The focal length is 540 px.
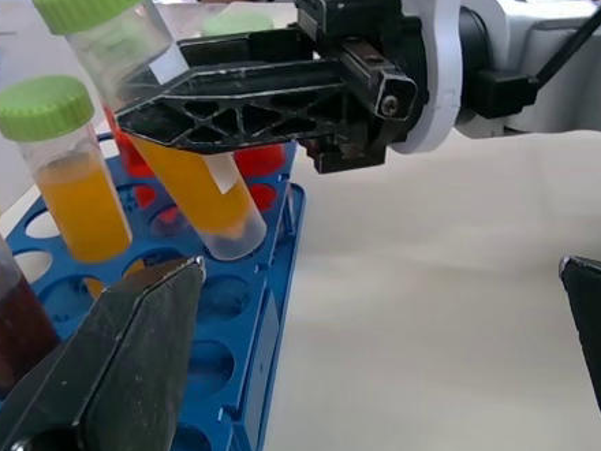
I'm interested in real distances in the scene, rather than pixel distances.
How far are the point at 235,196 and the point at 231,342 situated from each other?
5.6 cm

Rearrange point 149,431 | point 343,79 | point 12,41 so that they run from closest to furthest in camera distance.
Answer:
point 149,431 → point 343,79 → point 12,41

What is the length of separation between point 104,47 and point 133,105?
1.8 centimetres

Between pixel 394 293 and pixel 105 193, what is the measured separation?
0.469 feet

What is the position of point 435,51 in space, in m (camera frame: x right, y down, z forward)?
(0.045, -0.058, 0.178)

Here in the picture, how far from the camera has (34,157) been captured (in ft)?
0.678

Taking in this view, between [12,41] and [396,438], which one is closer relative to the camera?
[396,438]

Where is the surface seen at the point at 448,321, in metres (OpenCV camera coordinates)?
(0.071, 0.046, 0.251)

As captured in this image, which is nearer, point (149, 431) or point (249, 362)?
point (149, 431)

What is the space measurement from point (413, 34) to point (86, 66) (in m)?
0.104

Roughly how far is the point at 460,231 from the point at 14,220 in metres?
0.279

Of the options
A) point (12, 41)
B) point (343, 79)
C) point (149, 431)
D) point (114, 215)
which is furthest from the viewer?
point (12, 41)

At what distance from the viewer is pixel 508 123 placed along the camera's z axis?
21.9 cm

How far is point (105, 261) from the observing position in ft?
0.787

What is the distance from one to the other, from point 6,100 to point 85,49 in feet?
0.193

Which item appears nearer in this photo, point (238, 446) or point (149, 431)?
point (149, 431)

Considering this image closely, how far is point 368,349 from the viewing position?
9.67 inches

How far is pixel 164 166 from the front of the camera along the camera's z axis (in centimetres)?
19.8

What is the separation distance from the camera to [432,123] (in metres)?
0.186

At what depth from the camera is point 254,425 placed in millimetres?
202

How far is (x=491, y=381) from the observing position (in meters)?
0.222

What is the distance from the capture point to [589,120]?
0.222 m

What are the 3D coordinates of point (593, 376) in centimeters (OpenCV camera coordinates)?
(5.0, 2.6, 8.7)
